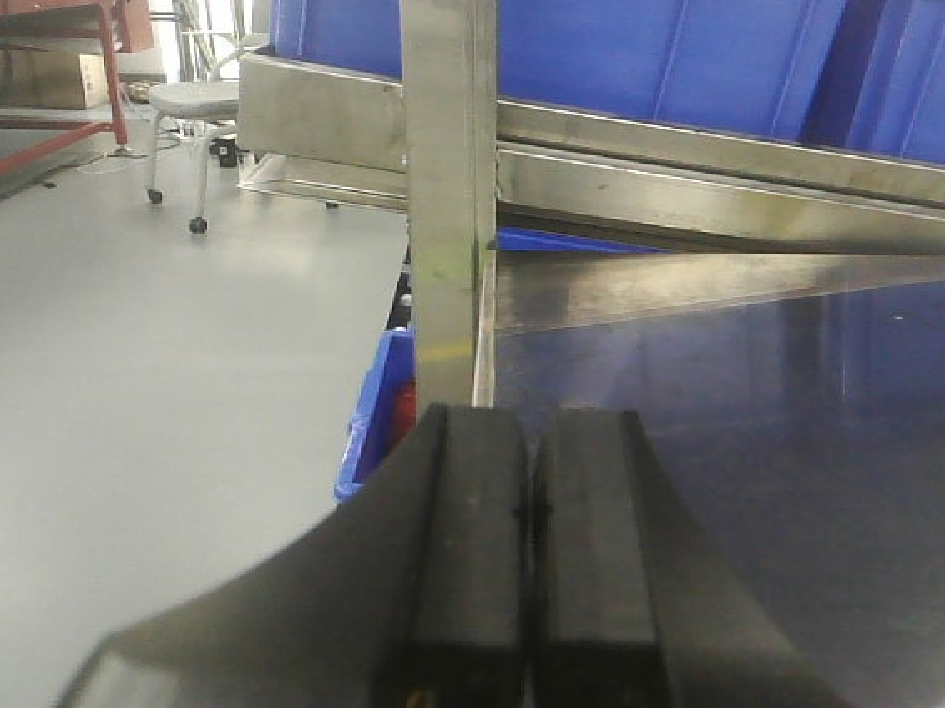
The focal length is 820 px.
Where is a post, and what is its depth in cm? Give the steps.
Pixel: (444, 156)
Edge pixels: (408, 160), (495, 160)
Size in the image = 495 − 408 = 87 px
Real size ≈ 6.1 cm
Distance from the camera = focal length × real size ÷ size in the image = 820 × 6.1 ÷ 87 = 57.5 cm
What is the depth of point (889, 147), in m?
0.68
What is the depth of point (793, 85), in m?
0.68
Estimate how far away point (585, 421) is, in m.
0.11
